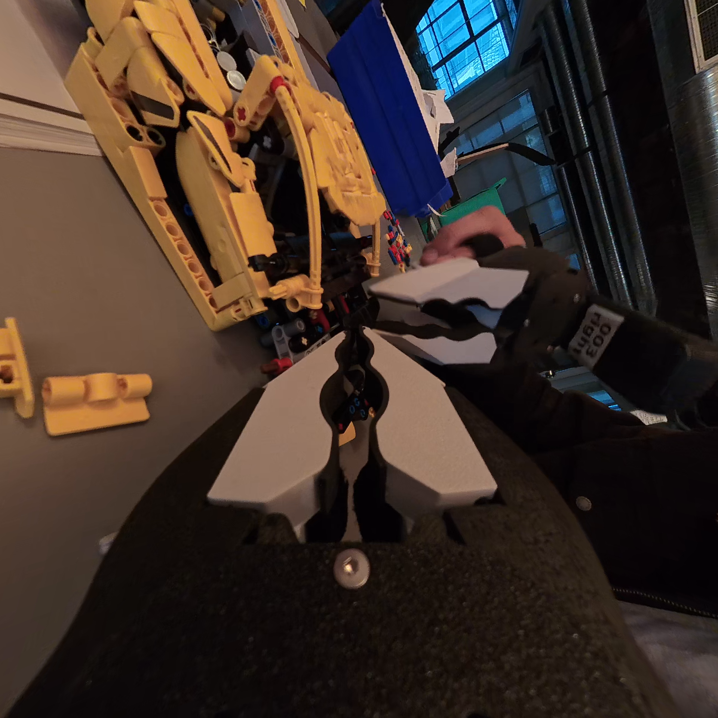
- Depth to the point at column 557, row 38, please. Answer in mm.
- Approx. 4184 mm.
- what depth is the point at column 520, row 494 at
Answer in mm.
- Approx. 65 mm.
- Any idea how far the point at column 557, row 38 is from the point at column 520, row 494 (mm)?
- Approx. 6665 mm.
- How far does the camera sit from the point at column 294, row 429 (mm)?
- Approx. 80 mm.
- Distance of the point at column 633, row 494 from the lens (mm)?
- Approx. 259 mm.
